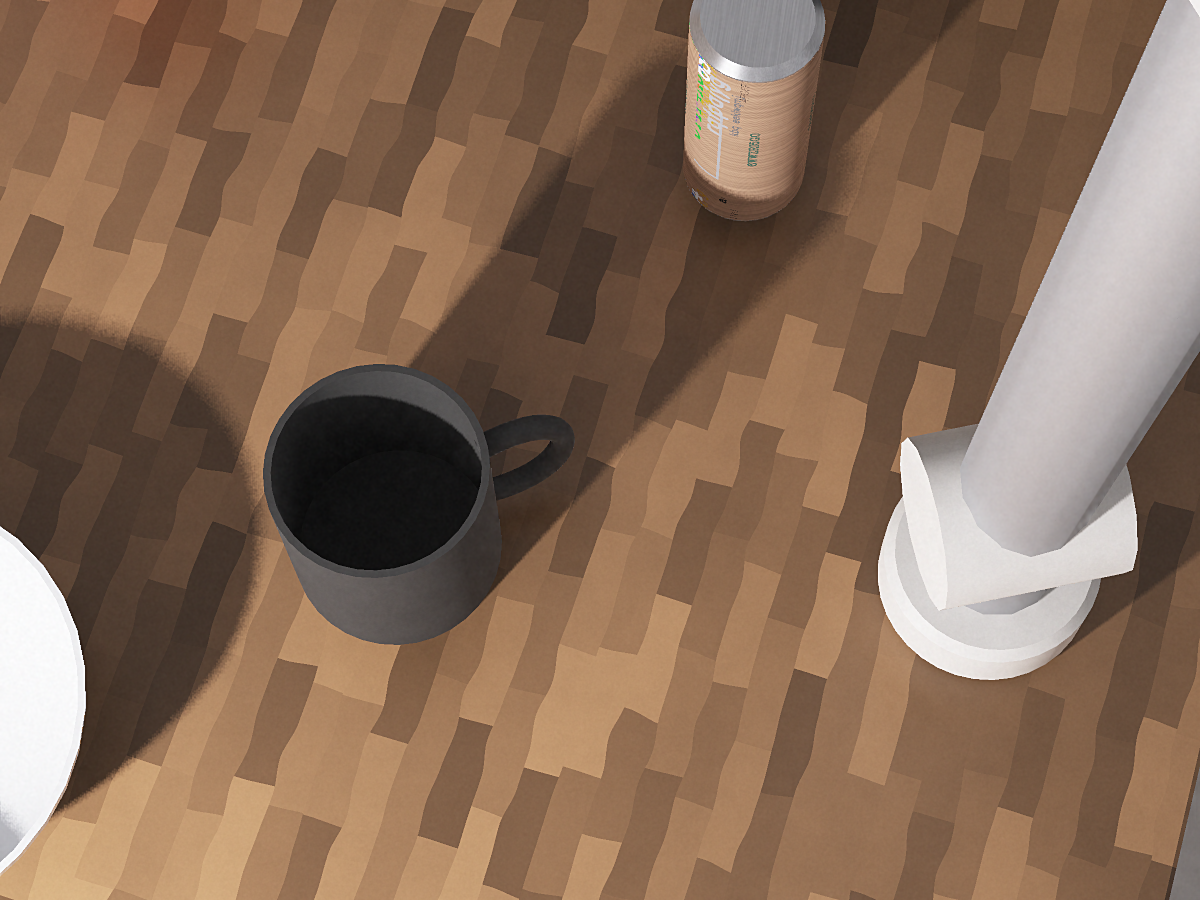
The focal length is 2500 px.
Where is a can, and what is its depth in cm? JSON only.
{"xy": [750, 102], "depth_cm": 98.2}
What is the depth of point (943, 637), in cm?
98.9
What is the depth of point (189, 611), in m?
1.032
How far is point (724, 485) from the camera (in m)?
1.048
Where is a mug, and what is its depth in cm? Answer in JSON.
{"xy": [396, 498], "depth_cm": 104.3}
